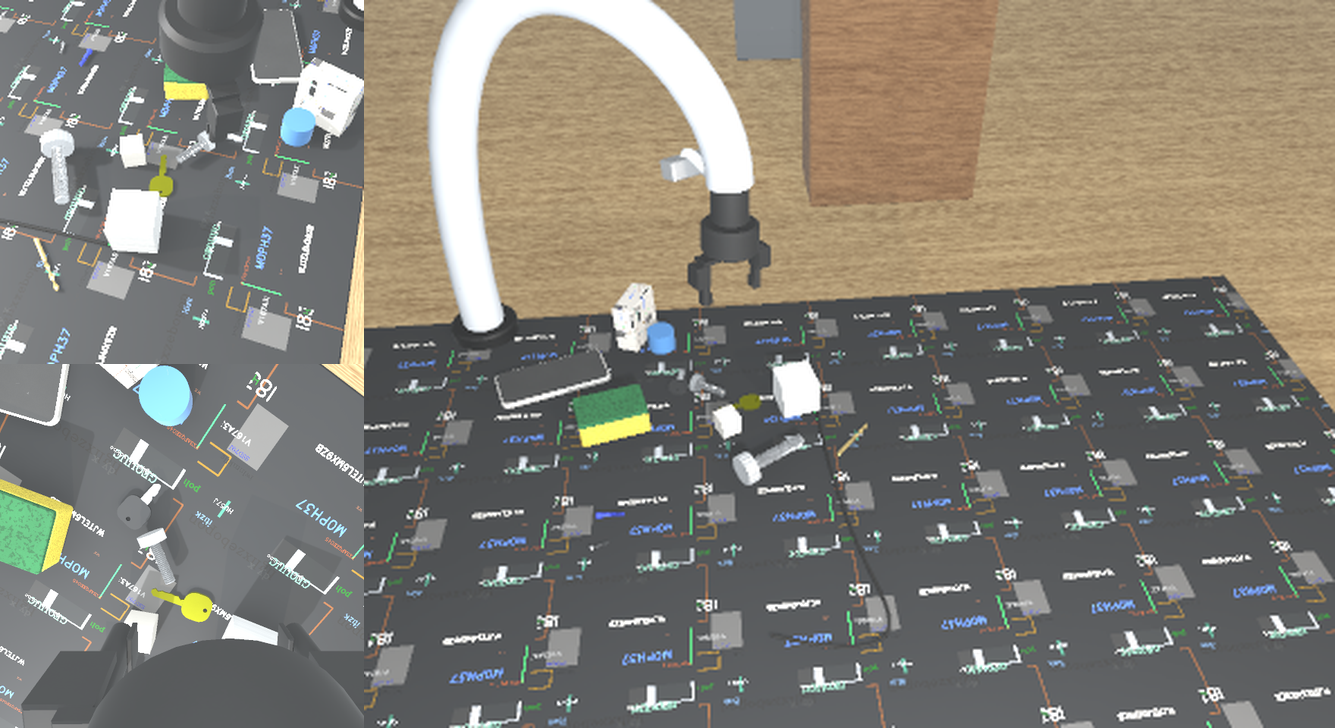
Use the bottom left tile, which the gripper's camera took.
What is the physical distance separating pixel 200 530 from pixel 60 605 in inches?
6.08

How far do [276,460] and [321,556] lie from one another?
92 millimetres

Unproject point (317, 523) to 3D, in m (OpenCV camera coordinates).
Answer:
(0.116, -0.020, 0.269)

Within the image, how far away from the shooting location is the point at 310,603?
28.6 centimetres

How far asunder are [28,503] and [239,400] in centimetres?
18.3

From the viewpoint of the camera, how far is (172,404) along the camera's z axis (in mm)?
234

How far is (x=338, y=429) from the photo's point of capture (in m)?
0.250

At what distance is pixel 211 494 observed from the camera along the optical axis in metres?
0.273

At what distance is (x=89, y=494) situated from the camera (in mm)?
285

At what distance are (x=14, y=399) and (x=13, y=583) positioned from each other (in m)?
0.164

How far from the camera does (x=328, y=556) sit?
27.4 cm

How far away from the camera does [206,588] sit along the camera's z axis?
0.294 m

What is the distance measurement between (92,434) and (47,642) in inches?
8.10

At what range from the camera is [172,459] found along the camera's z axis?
270 mm

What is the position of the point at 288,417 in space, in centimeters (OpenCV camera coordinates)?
(8.5, -10.2, 25.2)

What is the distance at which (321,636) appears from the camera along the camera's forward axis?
0.960 ft

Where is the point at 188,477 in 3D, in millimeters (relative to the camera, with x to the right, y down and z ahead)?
(6, -58, 272)
